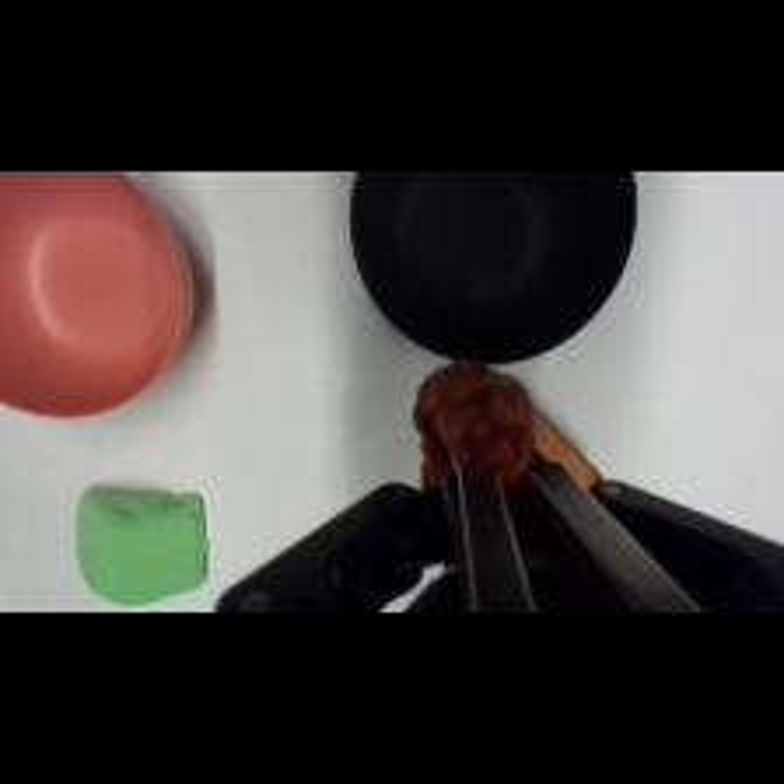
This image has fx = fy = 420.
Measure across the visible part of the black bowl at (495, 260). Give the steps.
True size ≈ 17.2 cm
Edge pixels: (358, 267), (624, 267)
Size in the image = 624 − 358 = 266 px
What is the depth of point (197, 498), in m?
0.359
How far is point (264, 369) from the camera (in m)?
0.341
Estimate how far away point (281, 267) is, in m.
0.326
